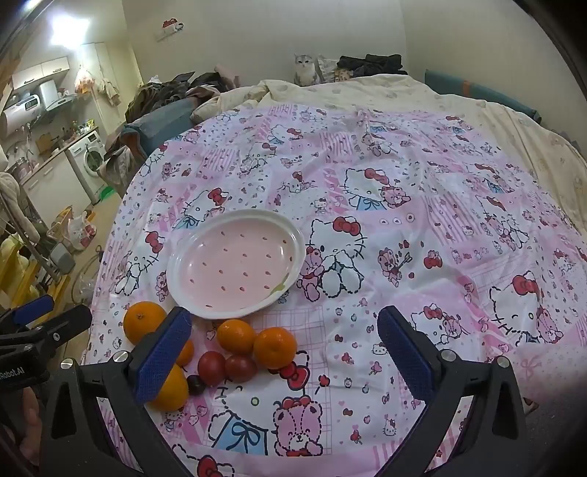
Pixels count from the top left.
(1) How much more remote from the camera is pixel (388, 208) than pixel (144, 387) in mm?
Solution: around 278 millimeters
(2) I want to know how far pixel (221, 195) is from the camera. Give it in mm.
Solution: around 445 millimeters
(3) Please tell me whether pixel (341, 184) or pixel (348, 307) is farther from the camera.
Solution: pixel (341, 184)
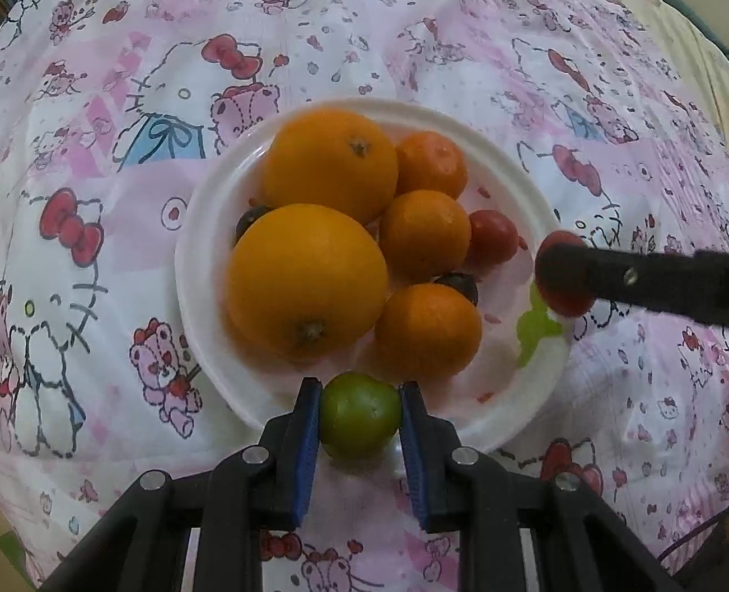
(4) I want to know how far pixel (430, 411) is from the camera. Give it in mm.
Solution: around 147 millimeters
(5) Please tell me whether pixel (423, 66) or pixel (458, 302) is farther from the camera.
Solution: pixel (423, 66)
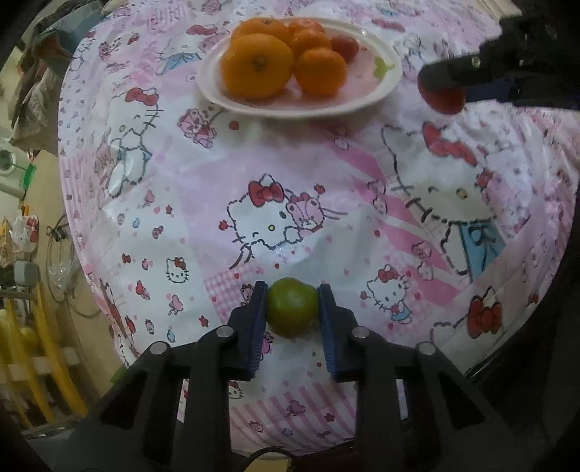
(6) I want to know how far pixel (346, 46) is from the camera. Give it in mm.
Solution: around 163 millimeters
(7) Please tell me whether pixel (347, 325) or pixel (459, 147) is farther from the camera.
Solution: pixel (459, 147)
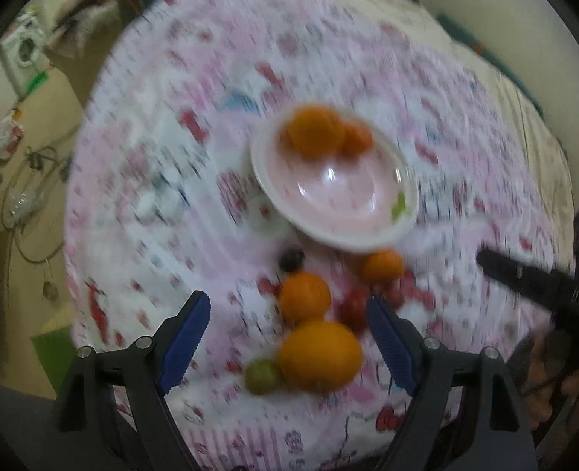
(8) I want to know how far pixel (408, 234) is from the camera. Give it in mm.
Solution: around 246 millimeters
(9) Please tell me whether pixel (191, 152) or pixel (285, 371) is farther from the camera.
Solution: pixel (191, 152)
